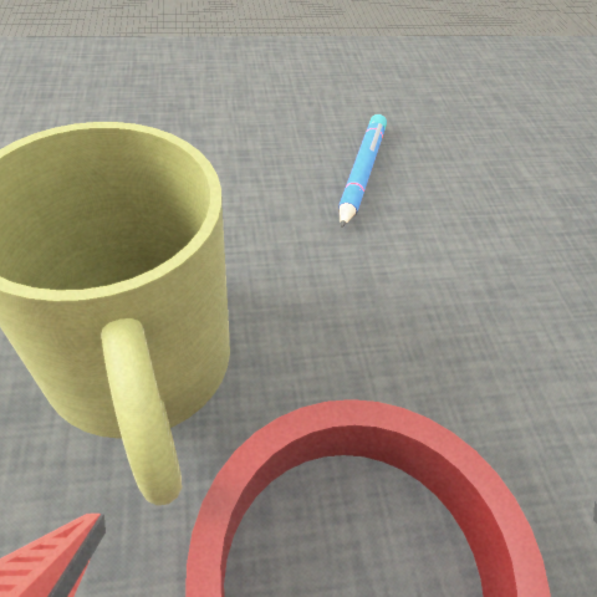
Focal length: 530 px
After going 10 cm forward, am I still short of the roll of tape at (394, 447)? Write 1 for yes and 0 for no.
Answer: 0
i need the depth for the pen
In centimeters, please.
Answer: 25.8
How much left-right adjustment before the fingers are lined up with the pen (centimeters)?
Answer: 2.2 right
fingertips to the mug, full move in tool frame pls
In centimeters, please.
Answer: 8.1 left / 5.3 up / 9.1 forward
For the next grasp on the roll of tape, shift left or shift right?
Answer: right
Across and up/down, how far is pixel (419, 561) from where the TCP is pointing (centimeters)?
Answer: 2.7 right / 4.3 down
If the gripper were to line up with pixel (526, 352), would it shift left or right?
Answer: right
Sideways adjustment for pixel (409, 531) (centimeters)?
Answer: 2.5 right
